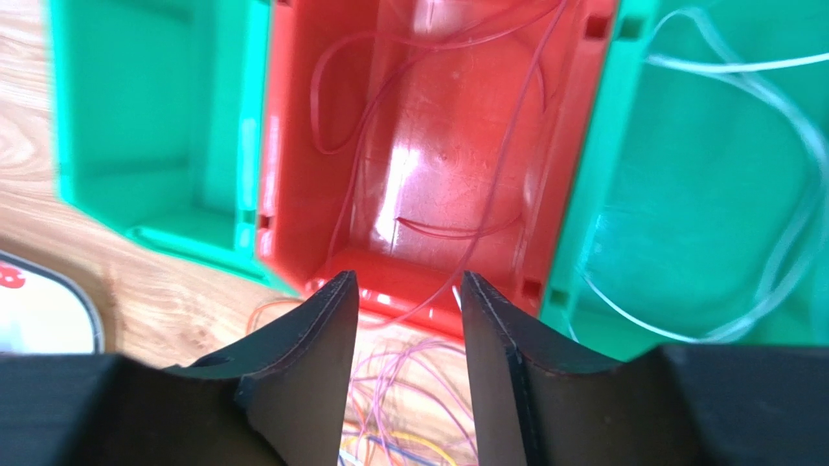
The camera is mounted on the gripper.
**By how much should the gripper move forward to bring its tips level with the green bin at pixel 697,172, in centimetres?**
6.2 centimetres

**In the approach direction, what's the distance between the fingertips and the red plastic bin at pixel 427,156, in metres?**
0.096 metres

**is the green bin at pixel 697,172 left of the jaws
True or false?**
false

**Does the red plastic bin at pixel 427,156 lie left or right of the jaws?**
right

